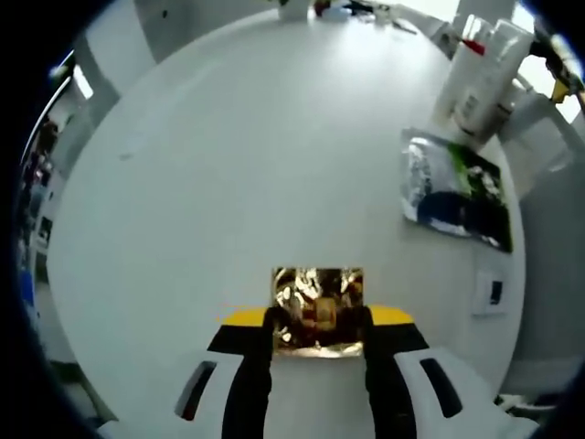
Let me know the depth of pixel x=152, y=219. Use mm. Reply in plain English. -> That's 149 millimetres.
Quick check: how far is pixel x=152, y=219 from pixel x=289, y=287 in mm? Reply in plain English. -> I'd say 155 millimetres.
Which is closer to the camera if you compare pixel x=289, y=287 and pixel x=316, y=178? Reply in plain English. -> Closer: pixel x=289, y=287
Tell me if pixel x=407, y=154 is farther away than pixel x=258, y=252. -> yes
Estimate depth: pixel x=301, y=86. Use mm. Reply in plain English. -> 209 millimetres, roughly.
